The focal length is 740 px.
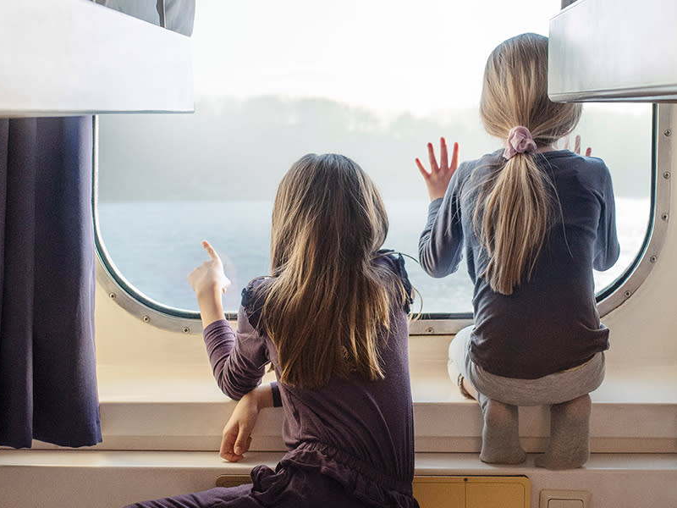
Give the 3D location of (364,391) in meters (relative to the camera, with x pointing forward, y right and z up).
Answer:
(1.60, 0.06, -0.30)

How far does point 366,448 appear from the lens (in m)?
1.58

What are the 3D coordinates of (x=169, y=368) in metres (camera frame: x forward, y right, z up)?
(2.16, -0.48, -0.33)

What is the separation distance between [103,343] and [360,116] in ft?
3.19

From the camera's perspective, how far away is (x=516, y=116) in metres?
1.70

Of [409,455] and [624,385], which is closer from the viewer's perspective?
[409,455]

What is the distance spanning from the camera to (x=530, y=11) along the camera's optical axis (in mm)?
1982

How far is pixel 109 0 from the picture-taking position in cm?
101

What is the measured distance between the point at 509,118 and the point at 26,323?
119 centimetres

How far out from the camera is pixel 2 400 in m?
1.76

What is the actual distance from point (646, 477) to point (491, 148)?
940mm

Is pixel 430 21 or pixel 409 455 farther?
pixel 430 21

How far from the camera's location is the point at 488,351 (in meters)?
1.69

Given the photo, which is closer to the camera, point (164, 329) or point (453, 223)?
point (453, 223)

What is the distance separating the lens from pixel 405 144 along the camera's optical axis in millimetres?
2089

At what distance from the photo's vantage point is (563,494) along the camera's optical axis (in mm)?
1715

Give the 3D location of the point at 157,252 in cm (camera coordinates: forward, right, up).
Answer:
(216, -51, 0)

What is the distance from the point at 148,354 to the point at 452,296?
88 centimetres

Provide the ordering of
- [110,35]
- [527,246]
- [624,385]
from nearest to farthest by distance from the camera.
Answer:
[110,35], [527,246], [624,385]

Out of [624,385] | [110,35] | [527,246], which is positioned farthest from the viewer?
[624,385]

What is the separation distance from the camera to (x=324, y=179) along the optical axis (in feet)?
5.47

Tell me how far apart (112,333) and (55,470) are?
438 millimetres

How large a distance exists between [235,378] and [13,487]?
0.60m
